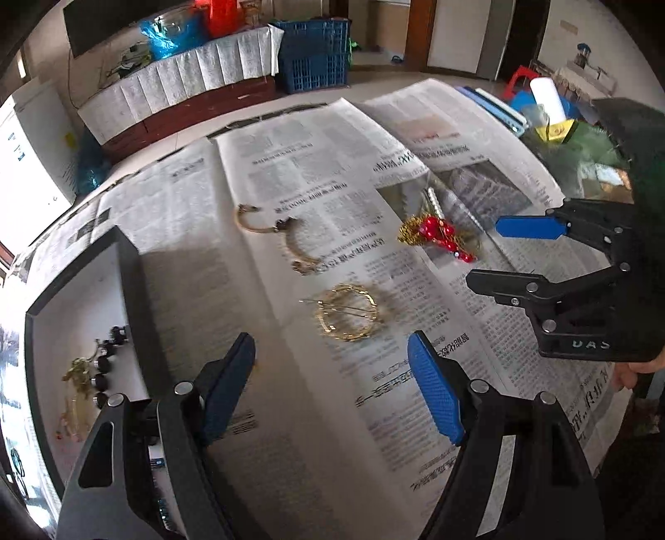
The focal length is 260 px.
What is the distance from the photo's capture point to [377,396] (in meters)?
0.138

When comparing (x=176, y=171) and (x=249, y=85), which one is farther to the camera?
(x=249, y=85)

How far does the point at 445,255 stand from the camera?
18.6cm

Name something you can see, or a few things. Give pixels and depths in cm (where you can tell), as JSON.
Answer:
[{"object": "black bead bracelet", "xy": [106, 362]}, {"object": "gold ring brooch", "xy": [347, 312]}, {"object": "red ornament", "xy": [437, 234], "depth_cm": 19.1}, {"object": "thin gold chain bracelet", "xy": [257, 230]}, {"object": "black box", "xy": [133, 283], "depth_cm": 15.1}]

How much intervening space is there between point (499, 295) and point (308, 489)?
157 mm

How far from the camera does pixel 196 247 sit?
19.2 cm

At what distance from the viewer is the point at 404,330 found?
15.8 centimetres

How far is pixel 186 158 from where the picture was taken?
0.258 m

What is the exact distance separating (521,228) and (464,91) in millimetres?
332

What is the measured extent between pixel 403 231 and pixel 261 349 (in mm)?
137

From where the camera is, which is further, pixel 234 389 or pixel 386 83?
pixel 386 83

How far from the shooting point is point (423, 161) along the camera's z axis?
24.8 cm

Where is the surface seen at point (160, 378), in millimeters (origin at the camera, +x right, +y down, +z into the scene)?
(-104, 65, 122)

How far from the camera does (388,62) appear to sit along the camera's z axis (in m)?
1.846

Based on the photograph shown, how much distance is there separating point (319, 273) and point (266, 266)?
40mm

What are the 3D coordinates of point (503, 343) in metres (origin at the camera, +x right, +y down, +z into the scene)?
(0.125, 0.051, 0.149)

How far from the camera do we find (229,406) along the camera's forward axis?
7.7 cm

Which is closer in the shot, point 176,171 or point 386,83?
point 176,171
